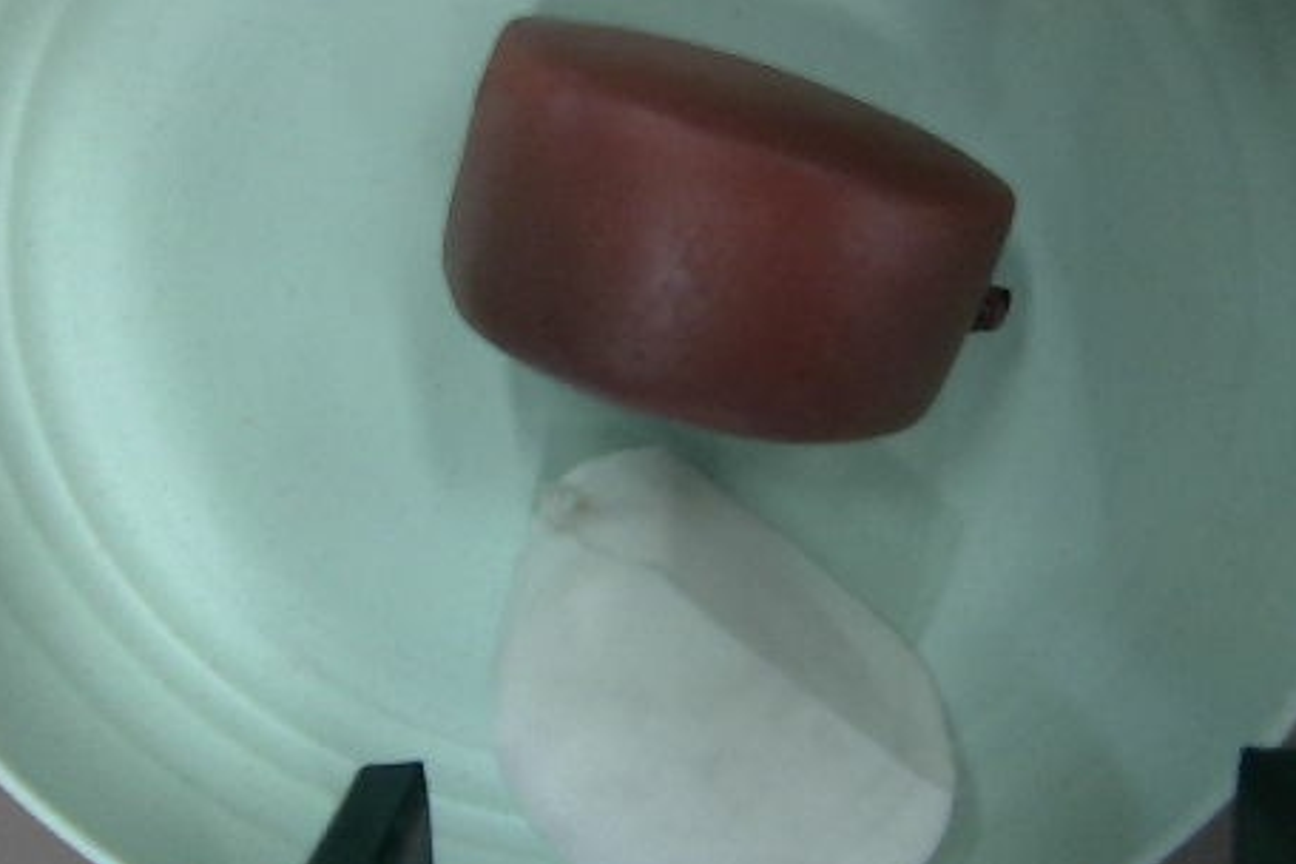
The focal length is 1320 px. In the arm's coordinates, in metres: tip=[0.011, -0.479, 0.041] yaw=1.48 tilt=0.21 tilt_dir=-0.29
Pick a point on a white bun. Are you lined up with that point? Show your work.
White bun: at (720, 746)
Where the gripper would land: (821, 746)
Offset right in the picture ~ -0.013 m
Offset up in the picture ~ 0.003 m
Picture right, in the arm's axes = (cos(yaw), sin(yaw)) = (cos(1.48), sin(1.48)) = (0.091, 0.996)
Picture up, in the arm's axes = (-sin(yaw), cos(yaw)) = (-0.996, 0.091)
Move = offset right * picture right + offset up * picture up = -0.013 * (0.091, 0.996) + 0.003 * (-0.996, 0.091) = (-0.004, -0.013) m
Target = tip + move = (0.011, -0.479) + (-0.004, -0.013) = (0.007, -0.492) m
Distance to move = sqrt((-0.004)**2 + (-0.013)**2) = 0.014 m
Lined up (within 0.02 m)? 0.014 < 0.02, so yes
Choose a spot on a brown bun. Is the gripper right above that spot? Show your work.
Brown bun: at (714, 231)
Where the gripper would land: (821, 746)
Offset right in the picture ~ -0.011 m
Offset up in the picture ~ 0.073 m
Picture right, in the arm's axes = (cos(yaw), sin(yaw)) = (cos(1.48), sin(1.48)) = (0.091, 0.996)
Picture up, in the arm's axes = (-sin(yaw), cos(yaw)) = (-0.996, 0.091)
Move = offset right * picture right + offset up * picture up = -0.011 * (0.091, 0.996) + 0.073 * (-0.996, 0.091) = (-0.074, -0.004) m
Target = tip + move = (0.011, -0.479) + (-0.074, -0.004) = (-0.063, -0.483) m
Distance to move = sqrt((-0.074)**2 + (-0.004)**2) = 0.074 m
Lined up (within 0.02 m)? 0.074 >= 0.02, so no
